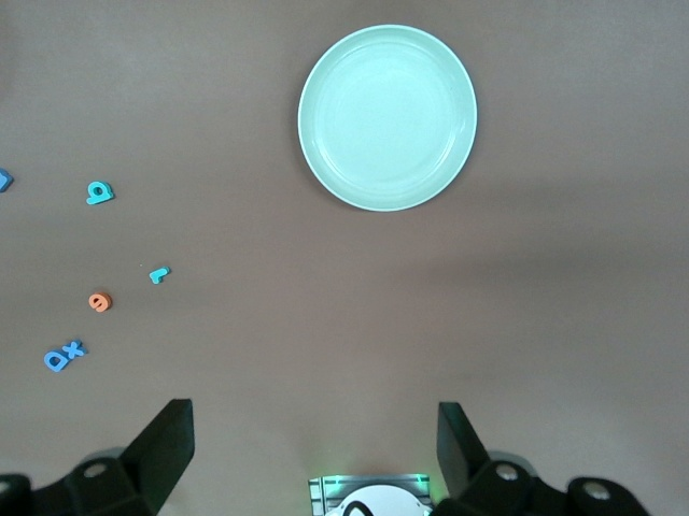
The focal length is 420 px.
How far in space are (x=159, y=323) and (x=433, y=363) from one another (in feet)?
1.28

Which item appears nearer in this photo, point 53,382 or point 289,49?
point 289,49

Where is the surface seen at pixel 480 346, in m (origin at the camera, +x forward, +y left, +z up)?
(0.586, -0.188, -0.123)

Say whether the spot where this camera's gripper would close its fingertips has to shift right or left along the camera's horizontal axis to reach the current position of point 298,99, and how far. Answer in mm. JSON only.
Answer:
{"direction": "left", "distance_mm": 45}

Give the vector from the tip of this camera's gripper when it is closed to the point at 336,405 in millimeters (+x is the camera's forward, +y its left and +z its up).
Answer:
(462, 6, -160)

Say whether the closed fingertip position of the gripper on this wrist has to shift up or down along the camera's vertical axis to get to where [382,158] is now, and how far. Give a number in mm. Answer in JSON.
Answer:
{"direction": "up", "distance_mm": 180}

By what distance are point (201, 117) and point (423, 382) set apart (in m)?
0.46

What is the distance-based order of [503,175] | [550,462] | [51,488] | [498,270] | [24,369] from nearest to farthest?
1. [51,488]
2. [503,175]
3. [498,270]
4. [24,369]
5. [550,462]

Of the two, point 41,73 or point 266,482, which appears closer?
point 41,73

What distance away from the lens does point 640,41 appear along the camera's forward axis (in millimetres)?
451

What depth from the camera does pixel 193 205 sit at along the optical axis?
0.52 metres

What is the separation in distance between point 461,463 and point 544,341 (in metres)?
0.53

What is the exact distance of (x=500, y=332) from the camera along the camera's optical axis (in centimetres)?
57.8

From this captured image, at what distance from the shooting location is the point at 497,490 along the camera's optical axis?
0.10m

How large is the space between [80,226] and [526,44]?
581 millimetres

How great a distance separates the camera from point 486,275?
0.55 meters

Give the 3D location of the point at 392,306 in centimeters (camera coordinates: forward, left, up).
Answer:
(56.6, -6.1, -6.4)

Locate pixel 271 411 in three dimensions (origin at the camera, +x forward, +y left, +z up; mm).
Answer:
(630, 114, -230)

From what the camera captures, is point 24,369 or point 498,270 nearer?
point 498,270

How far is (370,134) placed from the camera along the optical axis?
19.11 inches

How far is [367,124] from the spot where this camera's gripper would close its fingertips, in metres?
0.39

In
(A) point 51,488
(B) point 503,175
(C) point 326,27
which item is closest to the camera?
(A) point 51,488

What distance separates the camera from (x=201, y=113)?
483 mm

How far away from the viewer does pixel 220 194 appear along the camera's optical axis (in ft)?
1.69

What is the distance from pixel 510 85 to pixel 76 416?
0.77 meters

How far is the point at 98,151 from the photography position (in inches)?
19.65

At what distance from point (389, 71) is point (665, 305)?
0.48 m
